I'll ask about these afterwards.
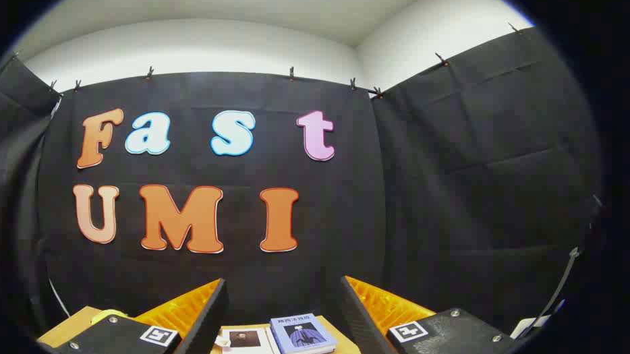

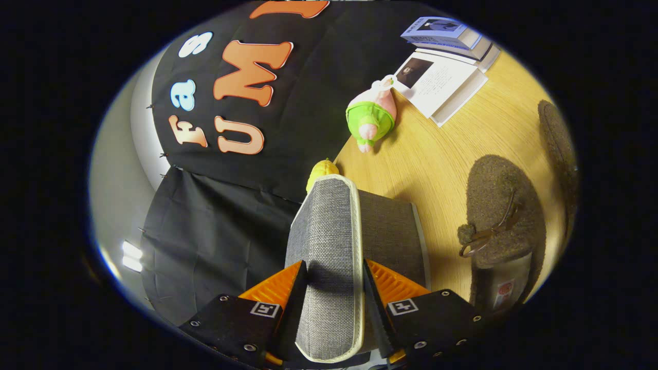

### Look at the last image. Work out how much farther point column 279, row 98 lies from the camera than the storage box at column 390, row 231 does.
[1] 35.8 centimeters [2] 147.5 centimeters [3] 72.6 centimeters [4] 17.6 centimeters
1

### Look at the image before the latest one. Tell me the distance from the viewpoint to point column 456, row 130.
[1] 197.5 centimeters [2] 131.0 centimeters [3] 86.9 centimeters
3

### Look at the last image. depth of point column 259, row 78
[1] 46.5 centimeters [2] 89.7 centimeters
1

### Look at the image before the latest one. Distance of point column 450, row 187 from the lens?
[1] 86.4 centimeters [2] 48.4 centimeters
1

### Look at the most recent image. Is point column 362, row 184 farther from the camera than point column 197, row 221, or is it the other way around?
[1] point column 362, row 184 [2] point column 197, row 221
2

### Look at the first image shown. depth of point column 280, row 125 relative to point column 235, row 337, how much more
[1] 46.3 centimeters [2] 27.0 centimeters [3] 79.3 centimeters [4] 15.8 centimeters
1

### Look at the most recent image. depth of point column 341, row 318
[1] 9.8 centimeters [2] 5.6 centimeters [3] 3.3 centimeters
1

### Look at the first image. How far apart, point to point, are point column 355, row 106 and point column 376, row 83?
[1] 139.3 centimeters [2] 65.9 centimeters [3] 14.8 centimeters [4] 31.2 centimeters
2

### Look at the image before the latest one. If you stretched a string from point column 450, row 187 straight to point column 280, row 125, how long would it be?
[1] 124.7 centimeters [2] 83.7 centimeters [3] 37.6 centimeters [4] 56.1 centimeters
2

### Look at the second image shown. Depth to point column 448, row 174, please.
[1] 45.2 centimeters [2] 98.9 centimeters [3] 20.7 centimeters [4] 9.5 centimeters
3

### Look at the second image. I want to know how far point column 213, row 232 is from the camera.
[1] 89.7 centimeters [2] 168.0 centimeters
1

